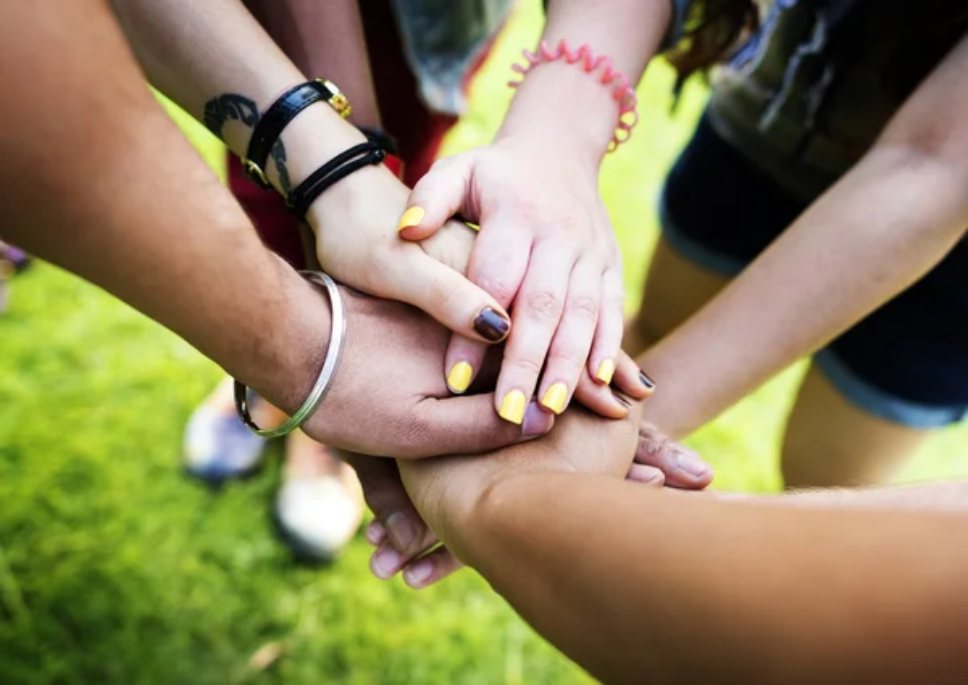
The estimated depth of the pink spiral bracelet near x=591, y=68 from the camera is 0.565 meters.
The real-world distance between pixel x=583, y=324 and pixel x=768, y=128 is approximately 0.220 meters.
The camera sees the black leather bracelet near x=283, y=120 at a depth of 0.530 meters.
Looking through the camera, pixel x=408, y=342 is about 0.516 meters away.
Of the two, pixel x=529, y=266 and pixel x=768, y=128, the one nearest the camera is pixel x=529, y=266.
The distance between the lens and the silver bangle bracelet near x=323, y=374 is 0.485 meters.
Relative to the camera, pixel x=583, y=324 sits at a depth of 0.521 meters.
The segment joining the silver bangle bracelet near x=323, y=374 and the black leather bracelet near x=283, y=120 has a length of 0.129 meters.
